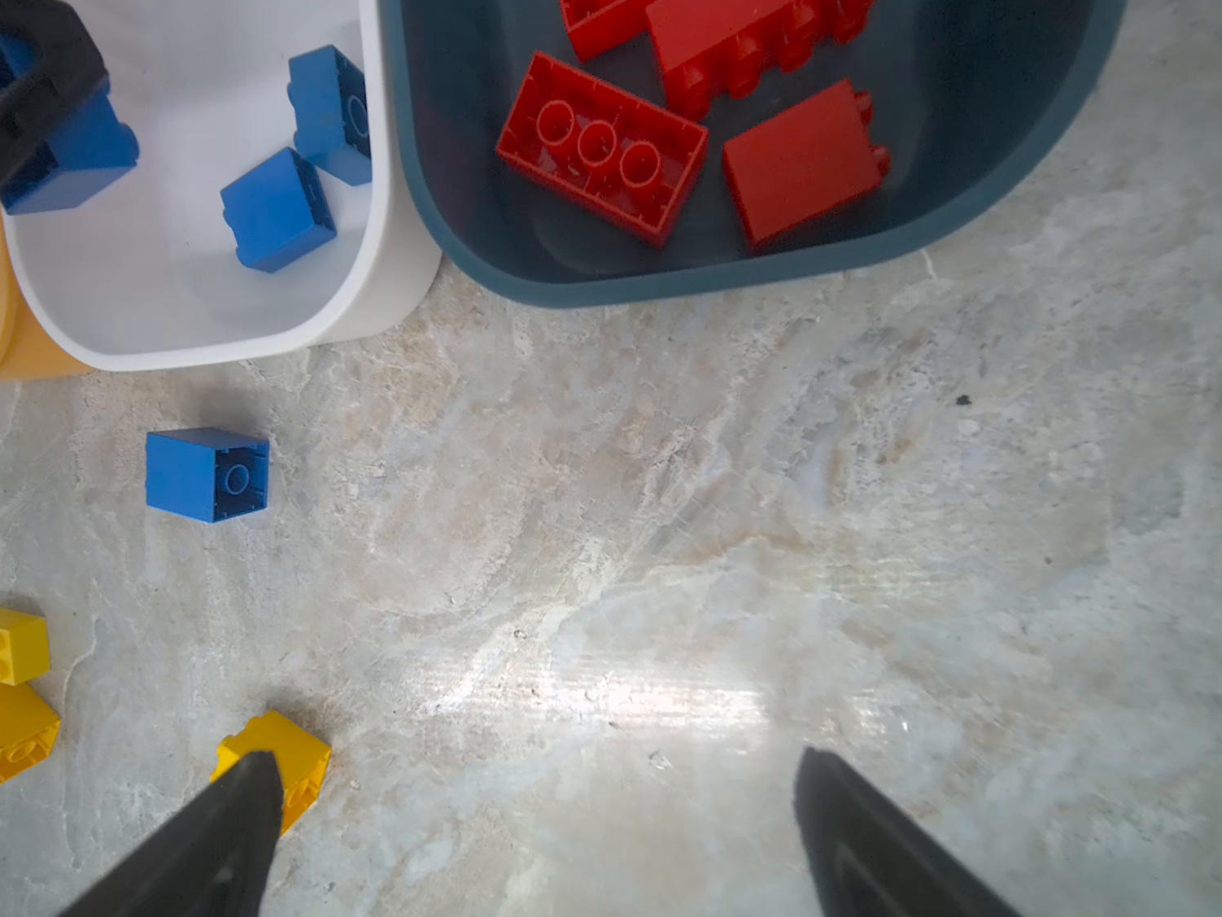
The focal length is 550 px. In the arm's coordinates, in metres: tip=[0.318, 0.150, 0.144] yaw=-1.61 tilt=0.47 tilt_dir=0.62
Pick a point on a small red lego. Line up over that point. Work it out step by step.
Small red lego: at (729, 31)
Where the gripper would land: (631, 570)
Error right in the picture ≈ 0.032 m
Error up in the picture ≈ 0.161 m
Picture right, in the arm's axes = (cos(yaw), sin(yaw)) = (cos(-1.61), sin(-1.61)) = (-0.039, -0.999)
Picture up, in the arm's axes = (-sin(yaw), cos(yaw)) = (0.999, -0.039)
Move = error right × picture right + error up × picture up = 0.032 × (-0.039, -0.999) + 0.161 × (0.999, -0.039) = (0.160, -0.038) m
New position = tip + move = (0.318, 0.150) + (0.160, -0.038) = (0.478, 0.112) m
Distance to move = √(0.160² + (-0.038)²) = 0.164 m
Already lined up (within 0.02 m)? 0.164 ≥ 0.02, so no
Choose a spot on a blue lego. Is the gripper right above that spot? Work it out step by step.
Blue lego: at (328, 95)
Where the gripper would land: (631, 570)
Error right in the picture ≈ -0.103 m
Error up in the picture ≈ 0.164 m
Picture right, in the arm's axes = (cos(yaw), sin(yaw)) = (cos(-1.61), sin(-1.61)) = (-0.039, -0.999)
Picture up, in the arm's axes = (-sin(yaw), cos(yaw)) = (0.999, -0.039)
Move = error right × picture right + error up × picture up = -0.103 × (-0.039, -0.999) + 0.164 × (0.999, -0.039) = (0.168, 0.097) m
New position = tip + move = (0.318, 0.150) + (0.168, 0.097) = (0.486, 0.247) m
Distance to move = √(0.168² + 0.097²) = 0.194 m
Lined up (within 0.02 m)? 0.194 ≥ 0.02, so no
